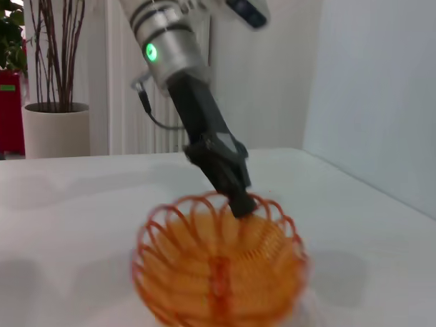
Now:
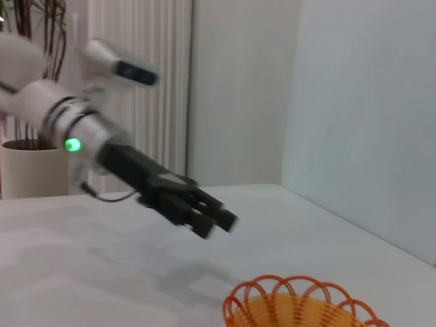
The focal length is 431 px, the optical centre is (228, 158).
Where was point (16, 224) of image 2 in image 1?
[37, 183]
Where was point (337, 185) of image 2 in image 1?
[361, 149]
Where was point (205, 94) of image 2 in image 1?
[226, 56]
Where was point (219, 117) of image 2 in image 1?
[239, 80]
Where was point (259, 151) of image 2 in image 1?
[281, 114]
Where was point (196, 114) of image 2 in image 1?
[216, 77]
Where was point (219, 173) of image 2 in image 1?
[239, 137]
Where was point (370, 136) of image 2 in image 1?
[399, 97]
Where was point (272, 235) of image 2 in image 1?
[293, 199]
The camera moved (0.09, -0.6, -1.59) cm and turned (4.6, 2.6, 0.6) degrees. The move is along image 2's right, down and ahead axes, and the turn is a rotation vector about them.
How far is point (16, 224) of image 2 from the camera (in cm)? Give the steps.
In image 1: (37, 183)
Lens distortion: small
Corrected for the turn = (37, 183) rotated by (-4.6, -2.6, -0.6) degrees = (12, 221)
Parallax in x = 12 − 16 = -4 px, too small to triangulate
Depth ≈ 62.1 cm
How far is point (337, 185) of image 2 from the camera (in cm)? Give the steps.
In image 1: (361, 149)
Lens distortion: small
Corrected for the turn = (361, 149) rotated by (-4.6, -2.6, -0.6) degrees = (340, 182)
Parallax in x = 340 − 337 = 3 px, too small to triangulate
Depth ≈ 74.5 cm
